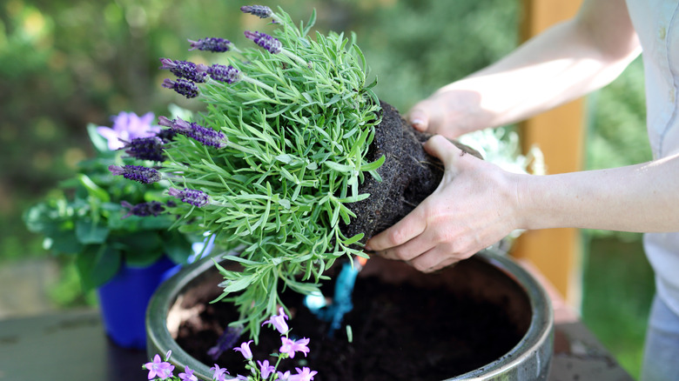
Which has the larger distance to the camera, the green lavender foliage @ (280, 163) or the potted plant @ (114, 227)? I'd go with the potted plant.
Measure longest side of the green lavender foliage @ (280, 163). 292 mm end to end.
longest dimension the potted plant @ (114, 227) Roughly 266 mm.
